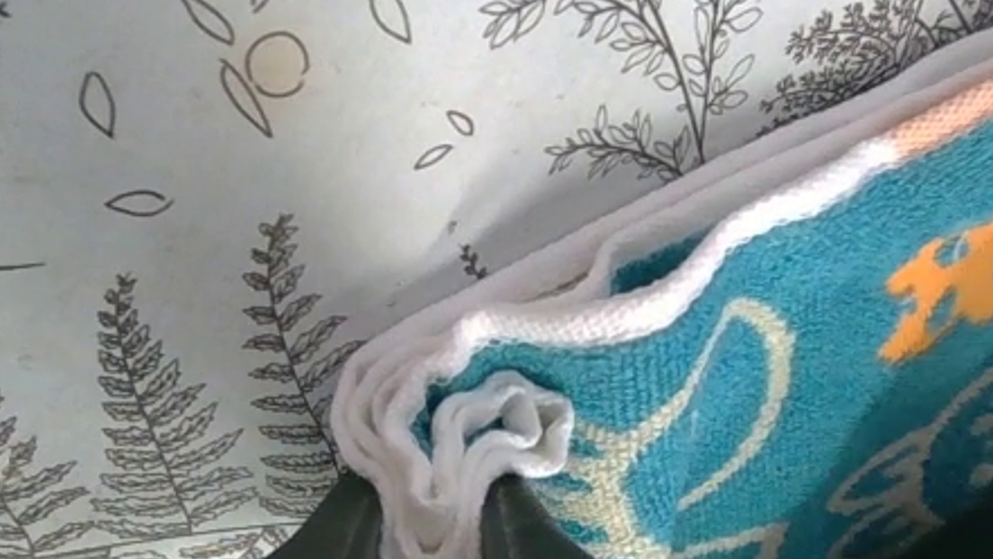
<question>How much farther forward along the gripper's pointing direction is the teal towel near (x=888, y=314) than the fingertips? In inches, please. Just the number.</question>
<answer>1.3</answer>
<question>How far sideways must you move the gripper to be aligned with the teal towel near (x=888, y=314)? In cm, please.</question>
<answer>7.9 to the right</answer>
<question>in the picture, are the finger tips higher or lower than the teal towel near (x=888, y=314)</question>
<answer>lower</answer>
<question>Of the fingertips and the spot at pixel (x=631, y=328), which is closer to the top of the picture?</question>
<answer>the spot at pixel (x=631, y=328)</answer>
